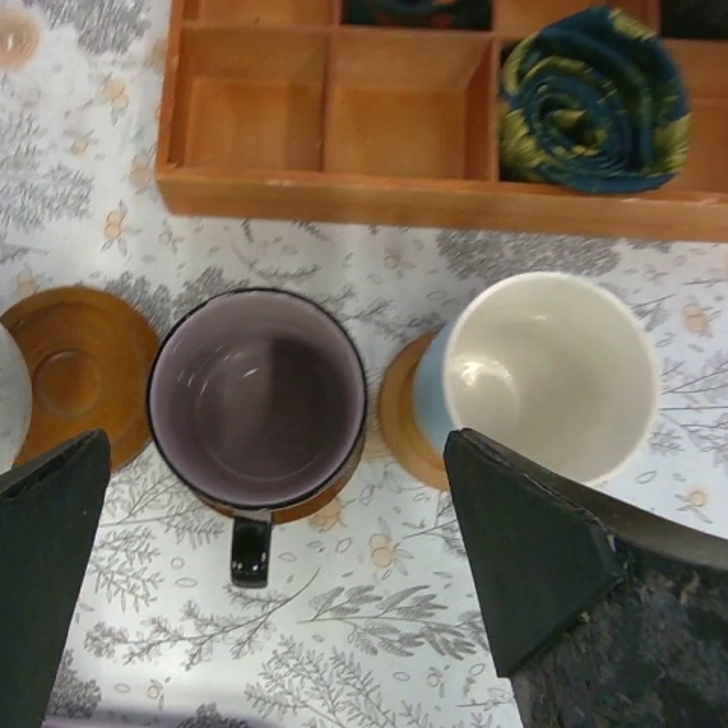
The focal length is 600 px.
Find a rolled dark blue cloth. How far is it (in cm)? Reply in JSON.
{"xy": [592, 99], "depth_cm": 30.6}
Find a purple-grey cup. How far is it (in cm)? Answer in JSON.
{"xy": [257, 398], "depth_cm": 31.9}
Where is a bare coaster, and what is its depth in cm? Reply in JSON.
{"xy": [81, 375], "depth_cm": 32.7}
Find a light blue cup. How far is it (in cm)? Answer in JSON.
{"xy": [548, 378], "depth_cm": 28.8}
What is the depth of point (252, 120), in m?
0.351
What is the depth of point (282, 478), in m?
0.307
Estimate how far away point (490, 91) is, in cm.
30.4
